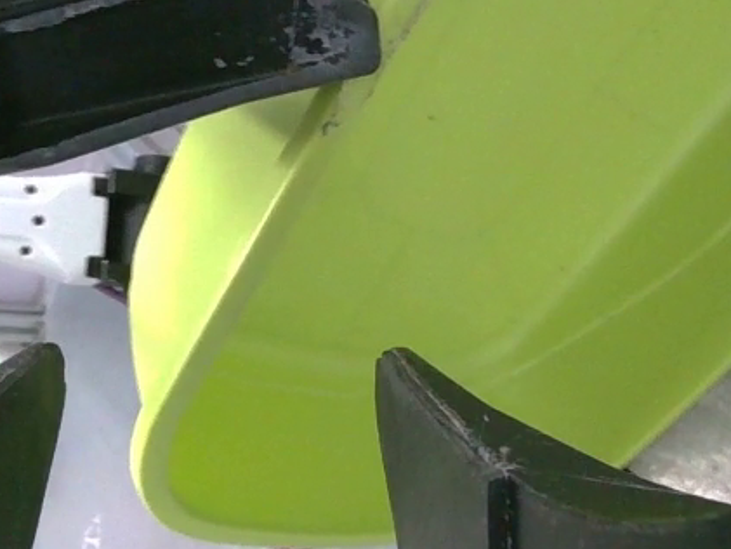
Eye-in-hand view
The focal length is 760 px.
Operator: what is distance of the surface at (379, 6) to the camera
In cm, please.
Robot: It's 14.8 cm away.
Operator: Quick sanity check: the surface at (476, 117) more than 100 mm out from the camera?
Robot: yes
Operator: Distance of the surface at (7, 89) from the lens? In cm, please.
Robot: The surface at (7, 89) sits about 12.7 cm away.
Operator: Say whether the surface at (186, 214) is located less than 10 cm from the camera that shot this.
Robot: no
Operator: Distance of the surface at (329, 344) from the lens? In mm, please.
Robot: Close to 313 mm.
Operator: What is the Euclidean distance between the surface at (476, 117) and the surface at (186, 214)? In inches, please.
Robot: About 5.4 in.
